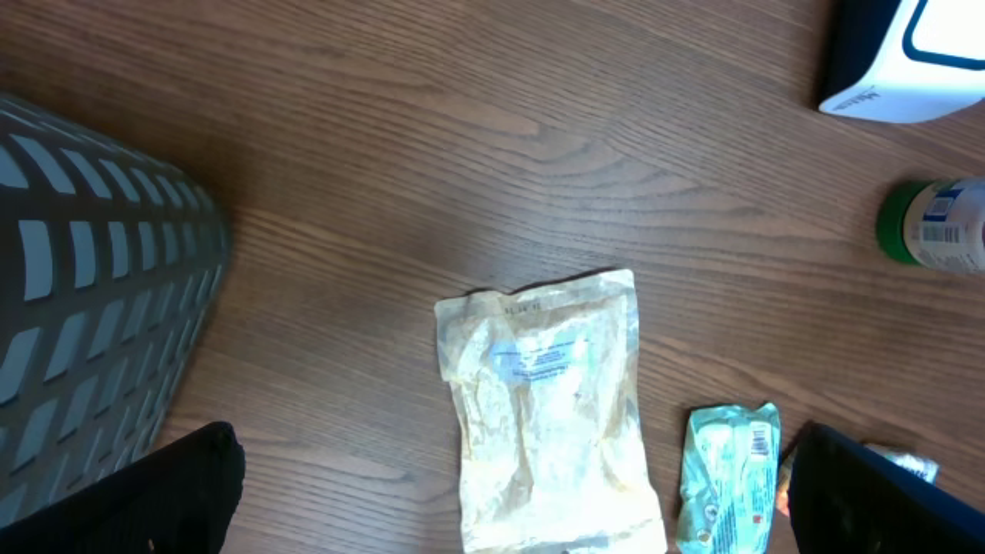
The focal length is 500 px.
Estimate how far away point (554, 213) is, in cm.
37.3
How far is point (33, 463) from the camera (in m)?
0.189
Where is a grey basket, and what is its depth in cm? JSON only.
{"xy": [114, 230], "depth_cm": 19.1}
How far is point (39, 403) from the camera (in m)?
0.175
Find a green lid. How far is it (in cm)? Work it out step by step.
Pixel: (904, 193)
Opposite edges: (895, 259), (907, 182)
Size in pixels = √((907 − 895)² + (259 − 182)²) = 78 px
Physical size ≈ 6.0 cm
Distance = focal length × physical size ÷ size in pixels = 500 × 6.0 ÷ 78 = 38.5 cm
